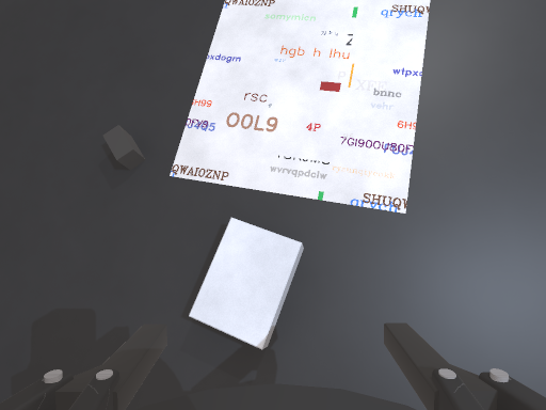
Can you tell how far the block at column 124, row 147 is from the camera? A rough figure will do.
Answer: 306 millimeters
I want to know how far the block at column 124, row 147 is from pixel column 222, row 171. A rough figure will do.
Answer: 90 millimeters
Which is further into the scene, pixel column 298, row 193 or the box at column 247, row 282?
Answer: pixel column 298, row 193
Camera-to-pixel column 416, row 61 range? A rough figure will do.
Answer: 313 millimeters
distance from camera to pixel column 222, row 171? A rough figure will do.
Answer: 309 millimeters
Could you figure out which of pixel column 165, row 281 and pixel column 205, row 84 is farther away?
Answer: pixel column 205, row 84
How far off is pixel column 65, row 259 from whoever took this picture? A rough figure will do.
Answer: 306 millimeters
what is distance of pixel column 14, row 329 to the camera
A rough figure will do.
Answer: 294 millimeters
